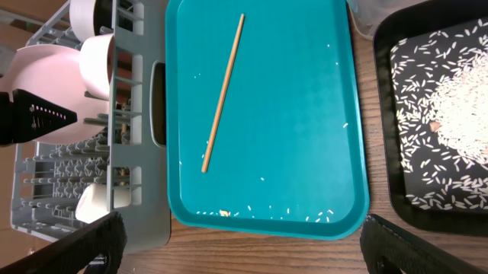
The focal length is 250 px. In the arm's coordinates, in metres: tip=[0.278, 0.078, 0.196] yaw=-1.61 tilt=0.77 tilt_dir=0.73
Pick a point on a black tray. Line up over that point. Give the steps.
Black tray: pixel (436, 14)
Going straight down, the gripper lands at: (348, 185)
Gap right in the image ≈ 0.080 m
Gap up in the image ≈ 0.151 m
Image right, in the arm's axes = (cos(yaw), sin(yaw)) = (cos(-1.61), sin(-1.61)) = (-0.039, -0.999)
Image up, in the arm's axes = (-sin(yaw), cos(yaw)) = (0.999, -0.039)
Move = gap right * image right + gap up * image up = 0.080 * (-0.039, -0.999) + 0.151 * (0.999, -0.039) = (0.148, -0.086) m
Target = tip + move = (0.278, 0.078) + (0.148, -0.086) = (0.426, -0.008) m
Length of the move = sqrt(0.148^2 + (-0.086)^2) = 0.171 m
Lined up before the move (within 0.02 m)? 0.171 >= 0.02, so no
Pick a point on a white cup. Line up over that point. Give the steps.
White cup: pixel (92, 210)
Going straight down, the gripper lands at: (348, 185)
Gap right in the image ≈ -0.335 m
Gap up in the image ≈ -0.051 m
Image right, in the arm's axes = (cos(yaw), sin(yaw)) = (cos(-1.61), sin(-1.61)) = (-0.039, -0.999)
Image up, in the arm's axes = (-sin(yaw), cos(yaw)) = (0.999, -0.039)
Move = gap right * image right + gap up * image up = -0.335 * (-0.039, -0.999) + (-0.051) * (0.999, -0.039) = (-0.038, 0.337) m
Target = tip + move = (0.278, 0.078) + (-0.038, 0.337) = (0.240, 0.415) m
Length of the move = sqrt((-0.038)^2 + 0.337^2) = 0.339 m
Lined up before the move (within 0.02 m)? 0.339 >= 0.02, so no
